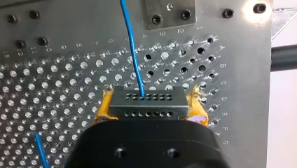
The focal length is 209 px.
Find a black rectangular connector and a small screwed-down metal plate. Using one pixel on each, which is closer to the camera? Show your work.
Black rectangular connector: pixel (147, 109), depth ≈ 11.1 cm
Small screwed-down metal plate: pixel (169, 14), depth ≈ 22.2 cm
Compare the depths: 11.1 < 22.2
Closer to the camera: black rectangular connector
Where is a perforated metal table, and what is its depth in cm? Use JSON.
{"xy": [52, 87], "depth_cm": 27.7}
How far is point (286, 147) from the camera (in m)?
0.282
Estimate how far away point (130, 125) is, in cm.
8.6
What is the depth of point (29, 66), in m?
0.272
